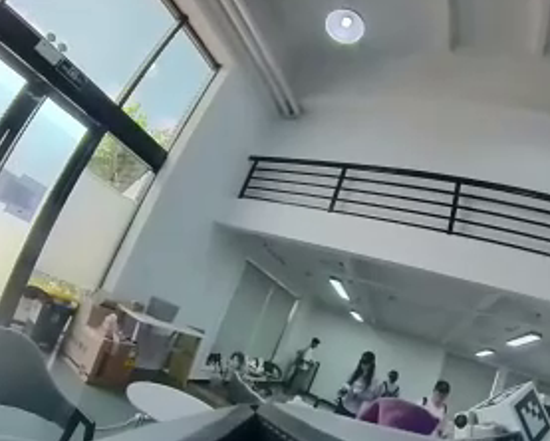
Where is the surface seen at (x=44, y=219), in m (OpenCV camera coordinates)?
(-2.353, -0.064, 2.578)

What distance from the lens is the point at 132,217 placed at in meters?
3.537

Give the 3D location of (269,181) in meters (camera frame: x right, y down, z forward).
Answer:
(-0.087, -0.594, 4.574)

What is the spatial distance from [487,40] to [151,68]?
4840 millimetres

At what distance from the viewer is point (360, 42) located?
4657mm

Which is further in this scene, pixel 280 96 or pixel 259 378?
pixel 259 378

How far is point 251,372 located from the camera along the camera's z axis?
5.932 m

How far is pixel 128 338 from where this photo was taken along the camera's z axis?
2.687 metres

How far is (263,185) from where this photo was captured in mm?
4578

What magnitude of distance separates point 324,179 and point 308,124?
3.957ft

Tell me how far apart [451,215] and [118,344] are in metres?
3.855

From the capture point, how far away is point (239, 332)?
5794 millimetres

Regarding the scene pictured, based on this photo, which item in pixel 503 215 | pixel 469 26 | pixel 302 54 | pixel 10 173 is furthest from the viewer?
pixel 302 54

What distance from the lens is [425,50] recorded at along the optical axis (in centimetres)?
432.0

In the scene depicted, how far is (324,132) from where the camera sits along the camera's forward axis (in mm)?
4649

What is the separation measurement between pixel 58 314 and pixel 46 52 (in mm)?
2639

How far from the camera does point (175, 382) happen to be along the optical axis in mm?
3661

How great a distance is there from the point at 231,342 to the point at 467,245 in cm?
454.9

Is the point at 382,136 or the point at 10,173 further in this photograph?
the point at 382,136

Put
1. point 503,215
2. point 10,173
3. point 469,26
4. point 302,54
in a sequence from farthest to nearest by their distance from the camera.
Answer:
point 302,54 > point 469,26 > point 503,215 > point 10,173

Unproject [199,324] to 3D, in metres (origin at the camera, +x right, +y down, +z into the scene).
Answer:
(-1.209, 1.677, 4.514)

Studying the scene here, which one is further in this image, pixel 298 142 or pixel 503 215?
pixel 298 142

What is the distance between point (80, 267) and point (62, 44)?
2.416m
